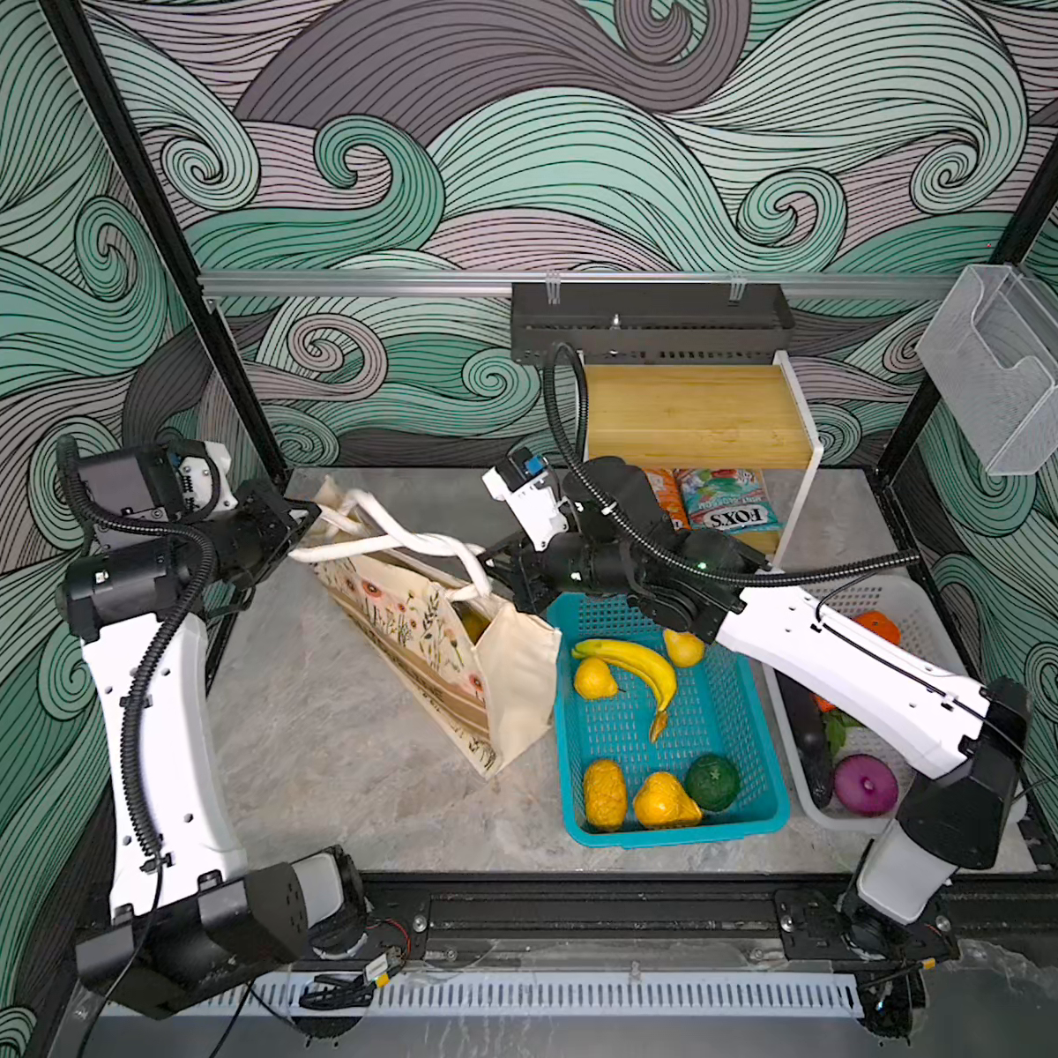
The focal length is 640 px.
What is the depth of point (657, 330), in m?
0.969
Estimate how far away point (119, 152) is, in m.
0.814
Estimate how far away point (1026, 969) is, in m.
0.723
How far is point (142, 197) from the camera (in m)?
0.855
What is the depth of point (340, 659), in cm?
98.9
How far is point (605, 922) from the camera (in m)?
0.764
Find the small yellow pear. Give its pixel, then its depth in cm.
(593, 677), 90.9 cm
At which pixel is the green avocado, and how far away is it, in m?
(711, 782), 0.807 m
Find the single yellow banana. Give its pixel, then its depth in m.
(641, 661), 0.913 m
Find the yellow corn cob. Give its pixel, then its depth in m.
(606, 795), 0.799 m
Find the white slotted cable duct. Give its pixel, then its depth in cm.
(366, 994), 72.7 cm
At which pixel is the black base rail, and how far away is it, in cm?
(403, 920), 74.4 cm
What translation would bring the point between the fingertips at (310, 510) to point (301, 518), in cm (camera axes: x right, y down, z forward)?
0.4, 0.9, -3.4
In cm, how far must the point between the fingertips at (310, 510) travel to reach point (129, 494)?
22.0
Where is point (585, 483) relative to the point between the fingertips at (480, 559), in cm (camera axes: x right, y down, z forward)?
10.3, -7.0, -19.0
